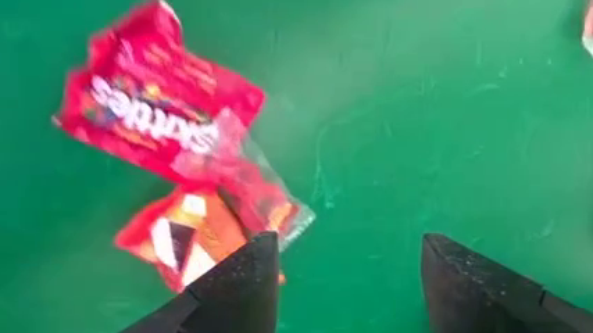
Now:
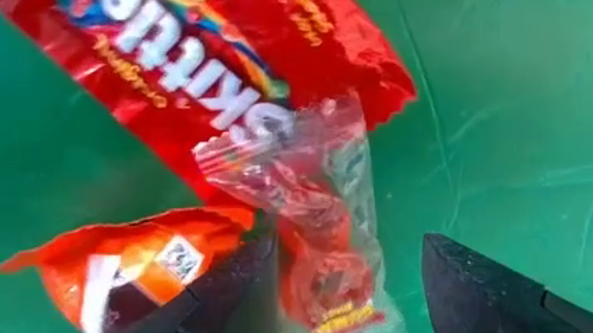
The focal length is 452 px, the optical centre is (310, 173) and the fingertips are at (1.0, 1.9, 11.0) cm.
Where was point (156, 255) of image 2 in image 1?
[183, 208]
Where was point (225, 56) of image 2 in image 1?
[176, 111]
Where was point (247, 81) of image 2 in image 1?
[189, 119]
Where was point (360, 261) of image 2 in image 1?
[272, 185]
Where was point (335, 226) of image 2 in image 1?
[251, 172]
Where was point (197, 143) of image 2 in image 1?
[176, 159]
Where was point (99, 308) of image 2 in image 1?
[167, 243]
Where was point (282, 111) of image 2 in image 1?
[209, 127]
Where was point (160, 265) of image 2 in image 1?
[189, 212]
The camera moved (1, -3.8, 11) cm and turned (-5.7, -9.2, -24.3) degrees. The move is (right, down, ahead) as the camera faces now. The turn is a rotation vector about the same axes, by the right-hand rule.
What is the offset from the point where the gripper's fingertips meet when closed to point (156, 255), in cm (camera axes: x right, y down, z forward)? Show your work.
Match in image 1: (183, 208)
Lens distortion: small
Without the rotation = (183, 208) rotated by (5.7, 9.2, 24.3) degrees = (263, 125)
Parallax in y = 125 - 255 = -130 px
Pixels from centre = 125 - 173 = -48 px
Depth = (focal length * move down - pixels from centre * move ahead) / parallax = (452 * (-3.8) - (-48) * 11) / (-130) = (-1717.6 - (-528)) / (-130) = -1189.6 / (-130) = 9.2 cm
Right of the camera = (x - centre x) * depth / focal length = (156 - 310) * 9.2 / 452 = -3.1 cm
Down from the camera = (y - centre y) * depth / focal length = (255 - 173) * 9.2 / 452 = 1.7 cm
Offset = (right, down, depth) - fingertips = (-3.1, 1.7, 9.2) - (1.0, 1.9, 11.0) = (-4.1, -0.2, -1.8) cm
Between the fingers? maybe
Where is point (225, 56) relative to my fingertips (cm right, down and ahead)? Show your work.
Match in image 1: (176, 111)
Lens distortion: small
Without the rotation = (176, 111) rotated by (5.7, 9.2, 24.3) degrees = (294, 33)
Parallax in x = 294 - 225 = 69 px
Pixels from centre = 294 - 310 = -16 px
Depth = (focal length * move right - pixels from centre * move ahead) / parallax = (452 * 1 - (-16) * 11) / 69 = (452 - (-176)) / 69 = 628 / 69 = 9.1 cm
Right of the camera = (x - centre x) * depth / focal length = (225 - 310) * 9.1 / 452 = -1.7 cm
Down from the camera = (y - centre y) * depth / focal length = (56 - 173) * 9.1 / 452 = -2.4 cm
Offset = (right, down, depth) - fingertips = (-1.7, -2.4, 9.1) - (1.0, 1.9, 11.0) = (-2.7, -4.3, -1.9) cm
Between the fingers? no
